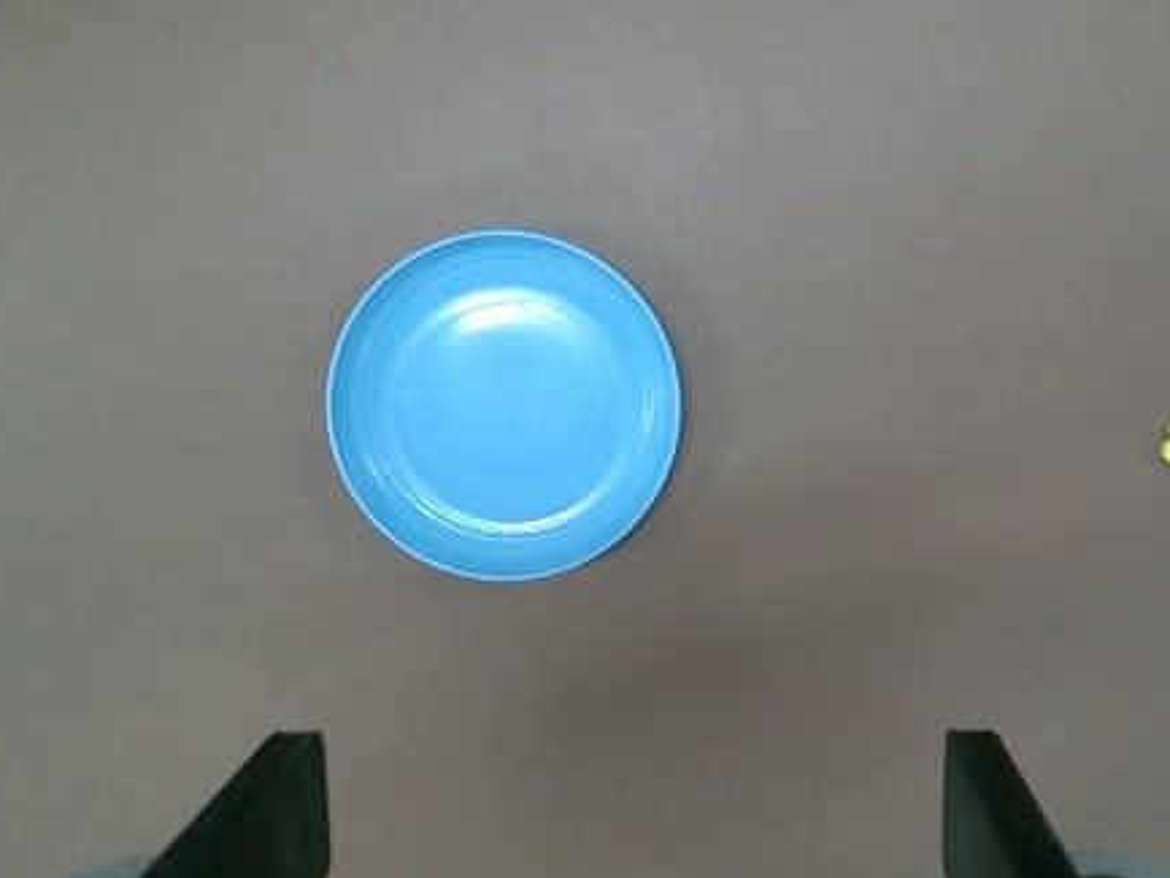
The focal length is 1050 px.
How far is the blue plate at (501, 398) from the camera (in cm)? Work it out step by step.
Actual span ~ 19.6 cm
Edges: (328, 406), (679, 406)
Apparent span = 679 - 328 = 351 px
Distance from the camera = focal length * actual span / apparent span = 1050 * 19.6 / 351 = 58.6 cm
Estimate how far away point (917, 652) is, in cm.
62.8
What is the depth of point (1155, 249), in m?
0.617
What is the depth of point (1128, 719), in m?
0.635
